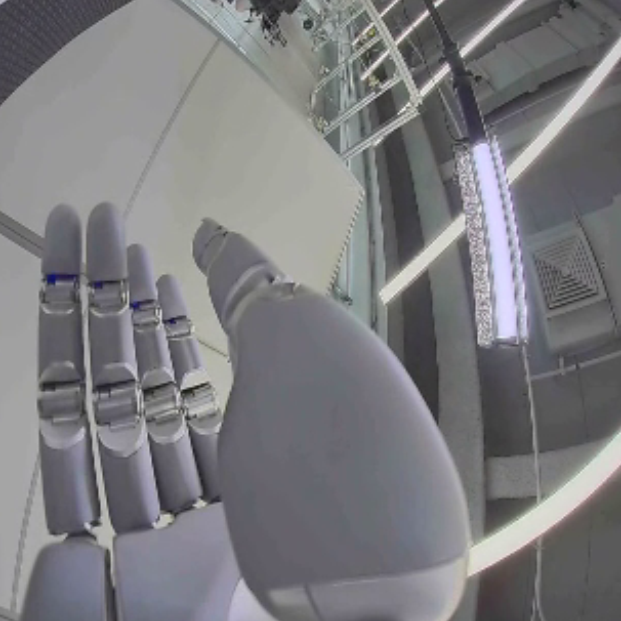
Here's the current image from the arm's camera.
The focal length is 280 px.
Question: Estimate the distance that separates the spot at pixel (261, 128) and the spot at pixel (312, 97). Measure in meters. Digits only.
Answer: 2.082

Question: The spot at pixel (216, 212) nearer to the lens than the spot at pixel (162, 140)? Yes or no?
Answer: No

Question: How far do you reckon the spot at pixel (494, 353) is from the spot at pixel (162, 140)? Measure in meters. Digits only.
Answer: 2.391

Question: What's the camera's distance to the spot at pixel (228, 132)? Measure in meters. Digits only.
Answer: 1.079

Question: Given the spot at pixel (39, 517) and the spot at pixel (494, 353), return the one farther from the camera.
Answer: spot at pixel (494, 353)

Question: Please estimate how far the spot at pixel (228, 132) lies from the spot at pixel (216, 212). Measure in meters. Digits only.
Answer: 0.295

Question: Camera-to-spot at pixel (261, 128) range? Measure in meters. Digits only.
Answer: 1.166

